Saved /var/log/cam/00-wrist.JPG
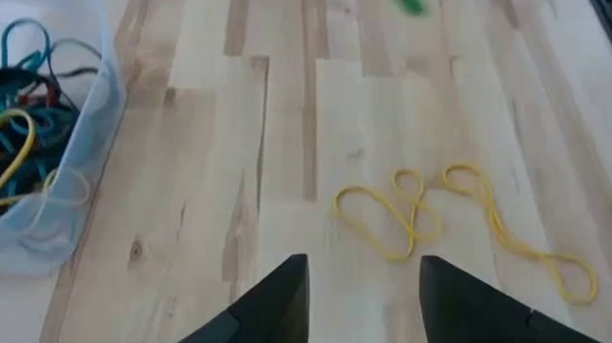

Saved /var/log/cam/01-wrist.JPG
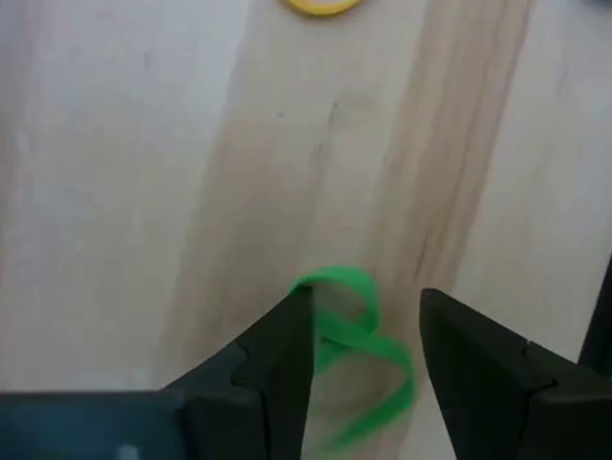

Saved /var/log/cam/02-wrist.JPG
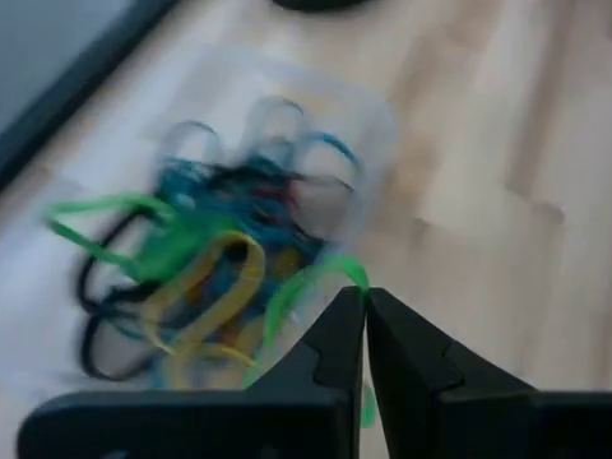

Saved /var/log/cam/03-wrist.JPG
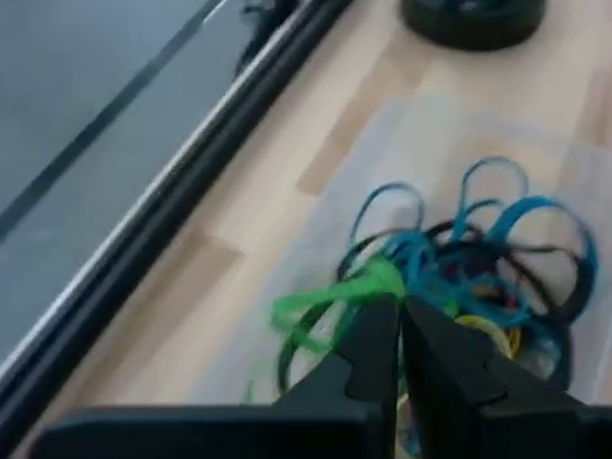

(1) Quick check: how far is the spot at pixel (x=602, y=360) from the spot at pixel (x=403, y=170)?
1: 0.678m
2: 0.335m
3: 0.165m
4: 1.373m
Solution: 3
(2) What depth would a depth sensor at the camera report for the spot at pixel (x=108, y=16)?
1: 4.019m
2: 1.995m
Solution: 2
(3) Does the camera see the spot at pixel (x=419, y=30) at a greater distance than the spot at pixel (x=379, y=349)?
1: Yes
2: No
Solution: 1
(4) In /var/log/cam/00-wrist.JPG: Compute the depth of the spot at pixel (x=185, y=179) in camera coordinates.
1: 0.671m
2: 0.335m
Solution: 2
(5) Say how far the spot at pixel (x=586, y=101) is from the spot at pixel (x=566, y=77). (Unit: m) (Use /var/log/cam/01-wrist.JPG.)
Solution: 0.011m
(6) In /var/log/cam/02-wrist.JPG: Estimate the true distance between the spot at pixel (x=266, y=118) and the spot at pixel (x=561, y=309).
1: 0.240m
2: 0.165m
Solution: 1
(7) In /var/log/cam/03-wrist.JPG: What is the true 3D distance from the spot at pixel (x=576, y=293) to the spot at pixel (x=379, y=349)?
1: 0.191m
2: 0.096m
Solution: 1
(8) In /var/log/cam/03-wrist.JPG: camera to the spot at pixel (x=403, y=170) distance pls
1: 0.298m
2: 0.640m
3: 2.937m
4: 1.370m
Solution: 1
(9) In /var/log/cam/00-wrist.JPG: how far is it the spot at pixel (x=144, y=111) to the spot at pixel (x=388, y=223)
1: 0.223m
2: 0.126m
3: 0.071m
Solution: 1
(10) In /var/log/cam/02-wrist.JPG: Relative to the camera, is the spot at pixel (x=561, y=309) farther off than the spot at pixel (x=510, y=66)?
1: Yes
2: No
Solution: 2
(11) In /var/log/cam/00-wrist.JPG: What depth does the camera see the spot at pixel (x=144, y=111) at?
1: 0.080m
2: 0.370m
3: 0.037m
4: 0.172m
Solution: 2
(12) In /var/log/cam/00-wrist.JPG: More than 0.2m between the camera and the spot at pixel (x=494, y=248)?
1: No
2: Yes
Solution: 2
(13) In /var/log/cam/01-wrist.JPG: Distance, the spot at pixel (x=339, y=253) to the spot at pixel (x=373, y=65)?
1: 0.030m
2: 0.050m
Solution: 2
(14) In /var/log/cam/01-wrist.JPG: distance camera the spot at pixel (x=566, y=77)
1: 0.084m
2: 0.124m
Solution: 2
